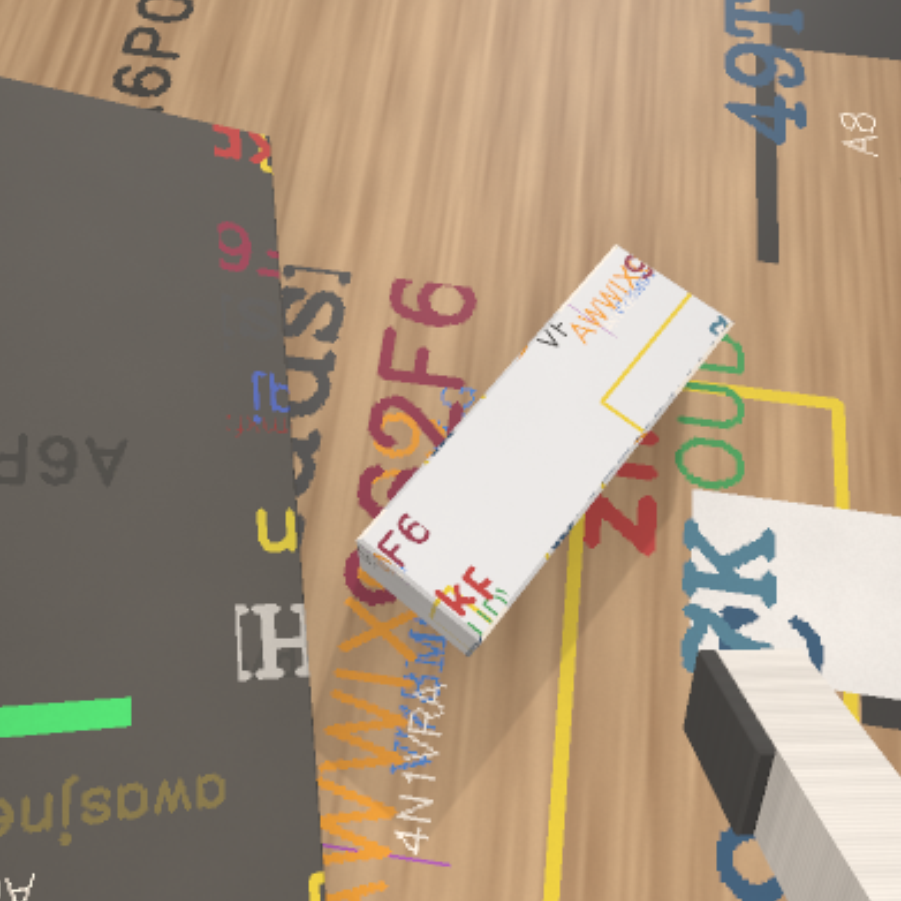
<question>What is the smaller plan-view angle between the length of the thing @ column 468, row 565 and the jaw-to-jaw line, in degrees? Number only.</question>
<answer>49</answer>
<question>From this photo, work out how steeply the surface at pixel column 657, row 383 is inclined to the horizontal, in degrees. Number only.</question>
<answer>0</answer>
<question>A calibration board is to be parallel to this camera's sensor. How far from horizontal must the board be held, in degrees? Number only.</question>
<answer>22</answer>
